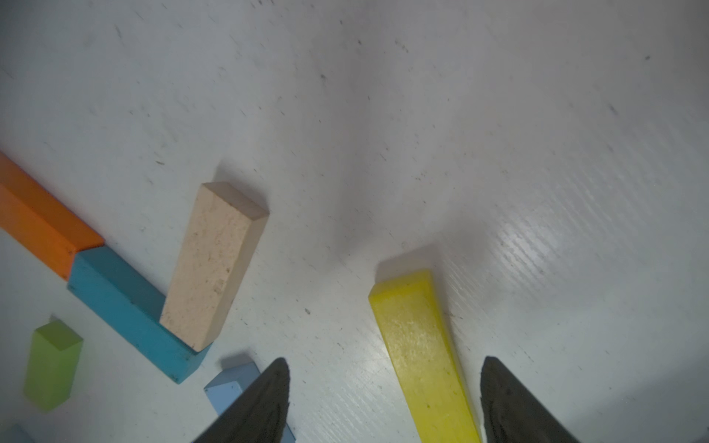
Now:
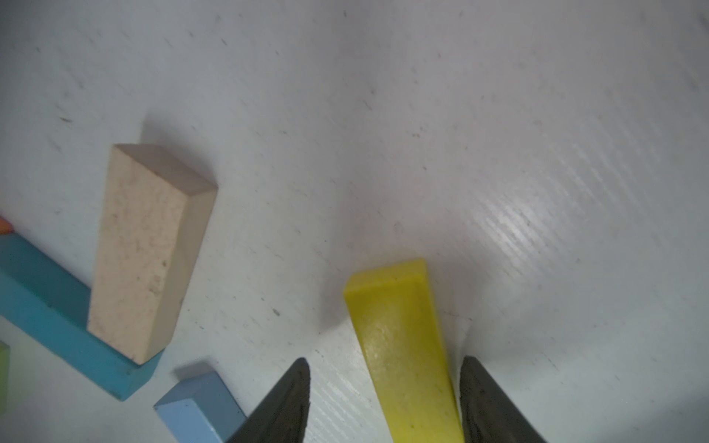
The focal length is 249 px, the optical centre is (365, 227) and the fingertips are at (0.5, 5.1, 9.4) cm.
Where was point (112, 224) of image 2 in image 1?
[192, 240]
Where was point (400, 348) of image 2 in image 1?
[414, 339]
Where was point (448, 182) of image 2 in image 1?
[442, 212]
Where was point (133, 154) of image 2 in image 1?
[215, 190]
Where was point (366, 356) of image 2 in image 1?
[388, 347]
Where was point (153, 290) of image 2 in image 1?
[217, 291]
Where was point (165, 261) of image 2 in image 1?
[229, 268]
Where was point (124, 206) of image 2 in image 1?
[204, 227]
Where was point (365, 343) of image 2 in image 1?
[387, 336]
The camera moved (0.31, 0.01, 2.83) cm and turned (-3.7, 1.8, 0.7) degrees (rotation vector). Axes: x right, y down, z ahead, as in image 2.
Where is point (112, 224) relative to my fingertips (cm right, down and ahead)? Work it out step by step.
Match in image 1: (192, 240)
Lens distortion: small
Without the rotation = (192, 240) rotated by (3.7, -1.8, -0.7) degrees = (181, 226)
Parallax in x = 181 − 112 = 69 px
Pixels from centre = 181 − 365 = -184 px
Depth = (focal length × move right − pixels from centre × move ahead) ÷ parallax = (249 × 0.31 − (-184) × 2.83) ÷ 69 = (77.19 − (-520.72)) ÷ 69 = 597.91 ÷ 69 = 8.7 cm
Right of the camera = (x − centre x) × depth ÷ focal length = (112 − 365) × 8.7 ÷ 249 = -8.8 cm
Down from the camera = (y − centre y) × depth ÷ focal length = (224 − 227) × 8.7 ÷ 249 = -0.1 cm
Offset = (right, down, depth) − fingertips = (-8.8, -0.1, 8.7) − (0.5, 5.1, 9.4) = (-9.3, -5.2, -0.7) cm
Is that point where the fingertips would close? no
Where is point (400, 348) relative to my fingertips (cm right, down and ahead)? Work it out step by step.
Match in image 1: (414, 339)
Lens distortion: small
Without the rotation = (414, 339) rotated by (3.7, -1.8, -0.7) degrees = (406, 319)
Parallax in y = 319 − 348 = -29 px
Pixels from centre = 319 − 227 = 92 px
Depth = (focal length × move down − pixels from centre × move ahead) ÷ parallax = (249 × 0.01 − 92 × 2.83) ÷ (-29) = (2.49 − 260.36) ÷ (-29) = -257.87 ÷ (-29) = 8.9 cm
Right of the camera ≈ 1.3 cm
Down from the camera ≈ 4.0 cm
Offset = (right, down, depth) − fingertips = (1.3, 4.0, 8.9) − (0.5, 5.1, 9.4) = (0.8, -1.1, -0.5) cm
Is that point where the fingertips would close? maybe
